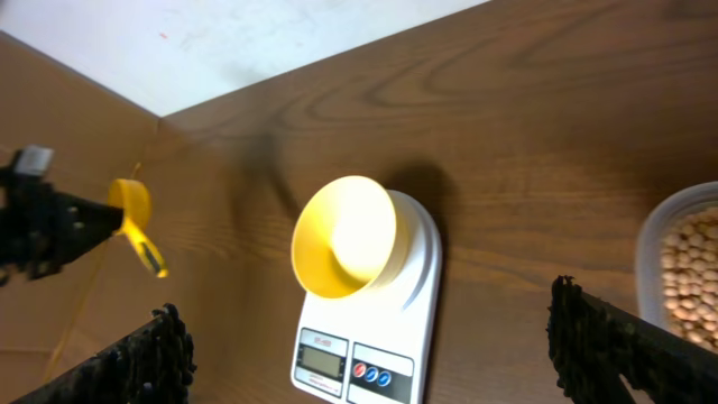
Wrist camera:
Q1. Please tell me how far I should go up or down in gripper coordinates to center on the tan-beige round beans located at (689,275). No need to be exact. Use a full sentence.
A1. In the end effector's frame, the vertical correction needed to align with the tan-beige round beans located at (689,275) is 5cm down.

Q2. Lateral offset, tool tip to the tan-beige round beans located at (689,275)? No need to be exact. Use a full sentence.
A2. To be in line with the tan-beige round beans located at (689,275), the fingertips should slide 19cm to the right.

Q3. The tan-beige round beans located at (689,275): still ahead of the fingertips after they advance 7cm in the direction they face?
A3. yep

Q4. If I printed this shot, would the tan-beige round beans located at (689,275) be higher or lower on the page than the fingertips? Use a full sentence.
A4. In the shot, the tan-beige round beans located at (689,275) appears higher than the fingertips.

